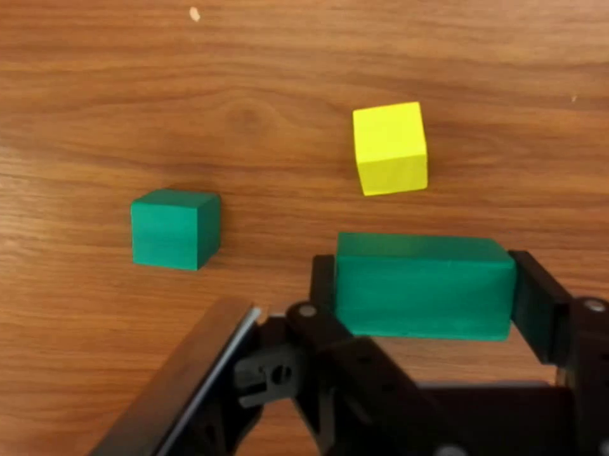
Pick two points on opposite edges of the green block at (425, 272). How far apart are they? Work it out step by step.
Real size ~ 3.8 cm
Opposite edges: (423, 337), (427, 236)
Size in the image = sqrt((427 - 423)**2 + (337 - 236)**2) = 101 px
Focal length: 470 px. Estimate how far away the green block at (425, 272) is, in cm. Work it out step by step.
Distance = focal length * real size / size in the image = 470 * 3.8 / 101 = 17.7 cm
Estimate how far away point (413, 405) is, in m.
0.080
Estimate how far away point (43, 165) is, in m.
0.230
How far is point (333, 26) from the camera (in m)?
0.200
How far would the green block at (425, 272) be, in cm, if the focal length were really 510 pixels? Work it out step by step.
Distance = focal length * real size / size in the image = 510 * 3.8 / 101 = 19.2 cm
